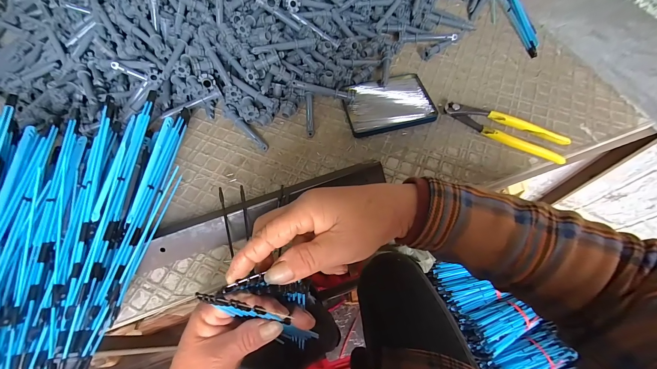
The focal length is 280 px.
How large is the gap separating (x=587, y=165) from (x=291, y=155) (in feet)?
2.38

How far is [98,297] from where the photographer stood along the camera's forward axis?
0.28m

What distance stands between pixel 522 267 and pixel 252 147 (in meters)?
0.34

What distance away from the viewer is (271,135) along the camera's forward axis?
1.377 ft

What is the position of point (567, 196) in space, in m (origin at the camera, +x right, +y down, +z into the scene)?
(0.648, 0.032, 0.765)

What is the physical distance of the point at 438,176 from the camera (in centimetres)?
37.9

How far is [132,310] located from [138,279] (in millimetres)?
34

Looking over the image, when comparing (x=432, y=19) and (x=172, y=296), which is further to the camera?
(x=432, y=19)

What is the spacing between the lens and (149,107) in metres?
0.34

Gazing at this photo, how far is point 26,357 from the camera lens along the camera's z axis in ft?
0.87

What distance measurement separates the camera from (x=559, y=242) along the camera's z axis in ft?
0.67

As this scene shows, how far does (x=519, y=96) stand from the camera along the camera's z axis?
43.4cm

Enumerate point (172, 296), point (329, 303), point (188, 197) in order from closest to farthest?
point (172, 296)
point (188, 197)
point (329, 303)

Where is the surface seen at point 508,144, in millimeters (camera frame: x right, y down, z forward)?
(251, -56, 393)

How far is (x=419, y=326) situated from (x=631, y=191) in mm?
575

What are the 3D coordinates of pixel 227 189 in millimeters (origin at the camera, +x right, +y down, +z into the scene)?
(-136, 7, 379)

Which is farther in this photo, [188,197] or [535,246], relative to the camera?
[188,197]

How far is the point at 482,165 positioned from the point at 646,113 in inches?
10.69

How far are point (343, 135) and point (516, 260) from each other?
26.9 centimetres

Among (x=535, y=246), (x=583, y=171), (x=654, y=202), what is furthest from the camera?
(x=583, y=171)

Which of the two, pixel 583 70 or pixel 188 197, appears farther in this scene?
pixel 583 70

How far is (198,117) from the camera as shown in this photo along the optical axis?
442 millimetres

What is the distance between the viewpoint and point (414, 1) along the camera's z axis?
0.52m
